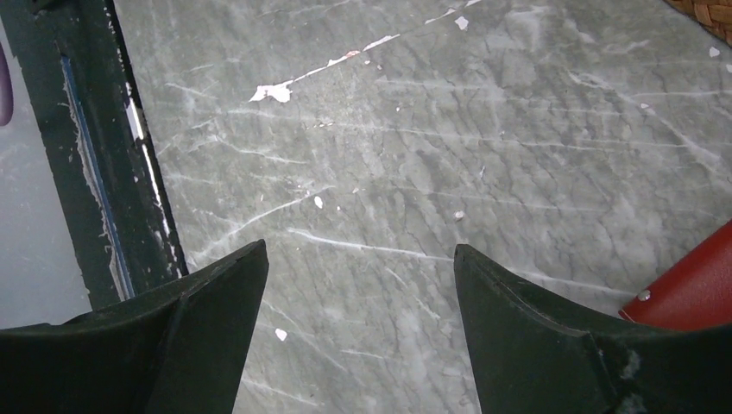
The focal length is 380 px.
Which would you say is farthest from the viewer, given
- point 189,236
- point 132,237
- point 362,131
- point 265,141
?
point 132,237

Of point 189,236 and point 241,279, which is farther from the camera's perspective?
point 189,236

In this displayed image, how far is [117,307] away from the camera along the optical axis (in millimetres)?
84

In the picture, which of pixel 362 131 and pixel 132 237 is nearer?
pixel 362 131

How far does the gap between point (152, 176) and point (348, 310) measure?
0.651 ft

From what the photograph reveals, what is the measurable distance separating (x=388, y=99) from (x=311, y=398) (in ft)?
0.728

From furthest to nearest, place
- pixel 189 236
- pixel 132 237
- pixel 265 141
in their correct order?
1. pixel 132 237
2. pixel 189 236
3. pixel 265 141

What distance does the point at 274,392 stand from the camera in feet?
0.949

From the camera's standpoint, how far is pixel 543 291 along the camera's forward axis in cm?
9.5

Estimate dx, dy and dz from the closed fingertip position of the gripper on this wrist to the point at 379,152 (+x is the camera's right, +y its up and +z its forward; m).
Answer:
(0.010, 0.053, 0.091)

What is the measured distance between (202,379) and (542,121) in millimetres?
199

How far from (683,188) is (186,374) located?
0.754 ft

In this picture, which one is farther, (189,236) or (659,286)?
(189,236)

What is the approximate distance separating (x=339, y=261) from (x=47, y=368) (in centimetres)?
20.9

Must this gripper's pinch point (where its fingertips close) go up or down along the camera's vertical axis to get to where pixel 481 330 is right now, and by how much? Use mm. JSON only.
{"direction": "down", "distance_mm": 19}

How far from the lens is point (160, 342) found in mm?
76

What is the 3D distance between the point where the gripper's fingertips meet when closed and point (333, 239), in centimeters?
11.1

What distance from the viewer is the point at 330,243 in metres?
0.259

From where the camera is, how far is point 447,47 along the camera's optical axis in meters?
0.219

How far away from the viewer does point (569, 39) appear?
0.198 m

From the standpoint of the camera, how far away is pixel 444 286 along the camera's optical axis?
235mm

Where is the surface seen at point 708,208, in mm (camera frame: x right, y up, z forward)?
(168, -2, 185)

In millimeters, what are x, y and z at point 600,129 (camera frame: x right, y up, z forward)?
(121, 40, 197)

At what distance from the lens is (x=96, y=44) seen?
313mm

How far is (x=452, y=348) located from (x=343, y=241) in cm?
9.9

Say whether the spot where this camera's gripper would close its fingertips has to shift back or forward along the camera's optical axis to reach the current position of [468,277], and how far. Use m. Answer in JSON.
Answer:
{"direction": "back", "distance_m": 0.024}

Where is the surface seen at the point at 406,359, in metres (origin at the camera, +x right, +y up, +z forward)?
(0.022, -0.103, 0.249)
